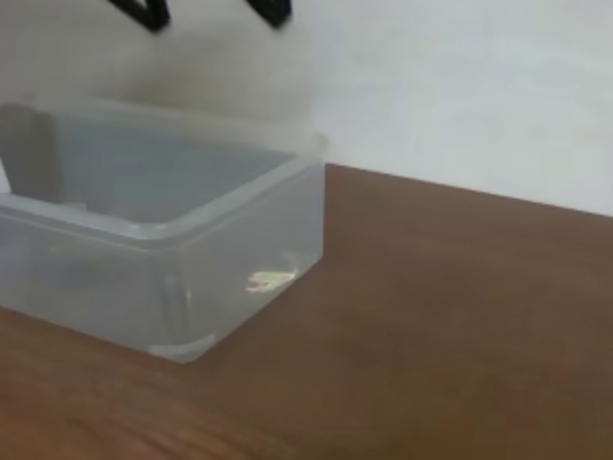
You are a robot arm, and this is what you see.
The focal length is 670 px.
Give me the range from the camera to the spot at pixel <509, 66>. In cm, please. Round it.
Depth: 60 centimetres.
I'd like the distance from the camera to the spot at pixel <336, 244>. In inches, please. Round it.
22 inches.
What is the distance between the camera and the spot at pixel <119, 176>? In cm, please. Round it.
I'd say 64 centimetres.
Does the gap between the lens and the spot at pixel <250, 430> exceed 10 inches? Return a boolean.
True
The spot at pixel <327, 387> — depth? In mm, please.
About 396 millimetres from the camera.
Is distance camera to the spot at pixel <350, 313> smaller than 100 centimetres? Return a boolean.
True
